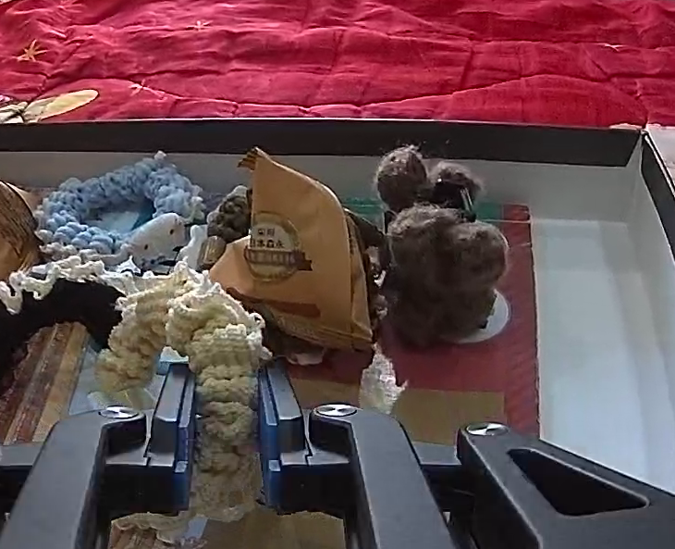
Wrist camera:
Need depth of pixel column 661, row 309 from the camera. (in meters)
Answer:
0.211 meters
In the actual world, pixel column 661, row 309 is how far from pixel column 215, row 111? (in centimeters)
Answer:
25.0 centimeters
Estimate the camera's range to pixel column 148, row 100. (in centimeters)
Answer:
37.8 centimeters
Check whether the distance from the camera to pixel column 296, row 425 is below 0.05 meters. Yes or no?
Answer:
no
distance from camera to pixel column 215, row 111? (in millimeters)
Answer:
360 millimeters
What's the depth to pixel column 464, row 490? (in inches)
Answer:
3.5 inches
